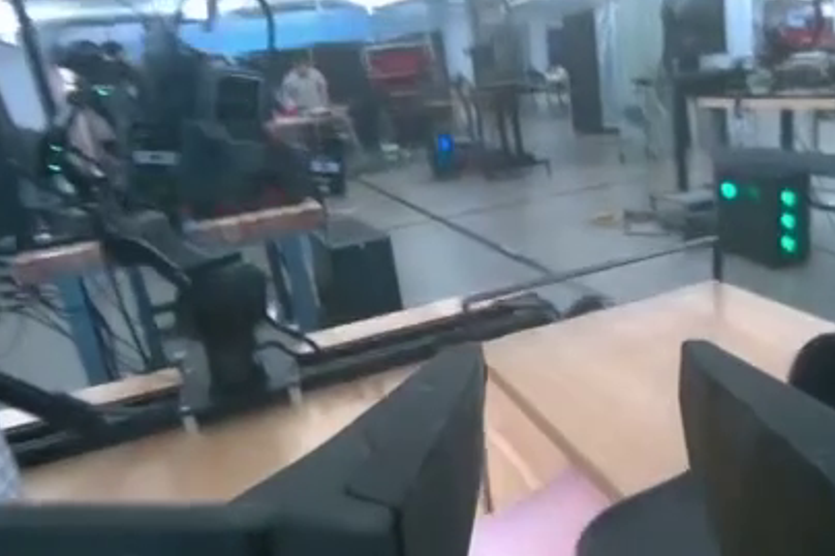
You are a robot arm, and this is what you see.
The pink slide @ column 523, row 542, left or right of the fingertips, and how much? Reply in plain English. Roughly 0.9 cm to the left for the pink slide @ column 523, row 542.
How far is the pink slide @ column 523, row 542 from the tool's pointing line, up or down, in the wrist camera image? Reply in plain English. I'd say 26.2 cm down.
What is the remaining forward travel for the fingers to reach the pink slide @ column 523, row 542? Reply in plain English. 25.2 cm or so.
